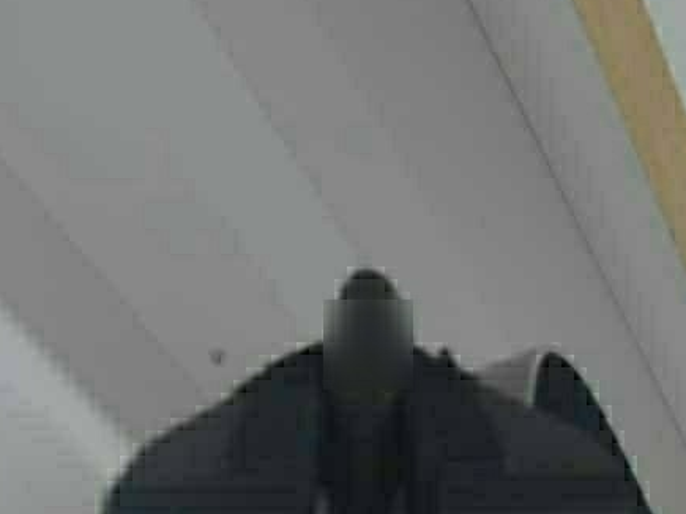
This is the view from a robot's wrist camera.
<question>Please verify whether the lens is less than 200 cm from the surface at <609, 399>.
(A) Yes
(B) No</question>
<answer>(A)</answer>
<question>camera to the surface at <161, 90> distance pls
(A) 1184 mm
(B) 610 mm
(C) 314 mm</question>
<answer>(B)</answer>
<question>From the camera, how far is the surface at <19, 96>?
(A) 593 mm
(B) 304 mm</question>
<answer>(A)</answer>
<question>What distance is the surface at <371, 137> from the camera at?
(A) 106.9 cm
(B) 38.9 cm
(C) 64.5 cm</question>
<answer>(C)</answer>
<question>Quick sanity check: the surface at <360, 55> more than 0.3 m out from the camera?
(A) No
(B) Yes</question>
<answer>(B)</answer>
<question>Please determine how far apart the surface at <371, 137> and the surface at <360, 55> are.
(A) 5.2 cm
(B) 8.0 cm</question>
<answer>(A)</answer>
